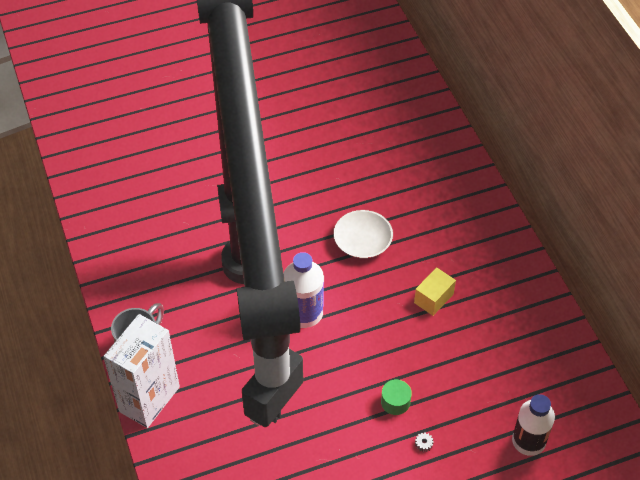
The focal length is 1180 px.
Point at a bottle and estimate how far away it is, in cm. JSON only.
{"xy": [533, 425], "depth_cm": 173.1}
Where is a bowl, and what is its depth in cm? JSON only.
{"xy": [363, 233], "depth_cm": 204.6}
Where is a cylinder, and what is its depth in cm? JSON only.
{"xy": [396, 397], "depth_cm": 182.5}
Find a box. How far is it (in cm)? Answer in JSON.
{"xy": [142, 370], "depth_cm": 171.3}
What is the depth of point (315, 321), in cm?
193.2
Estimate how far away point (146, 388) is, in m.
1.755
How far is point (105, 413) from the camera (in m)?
2.607
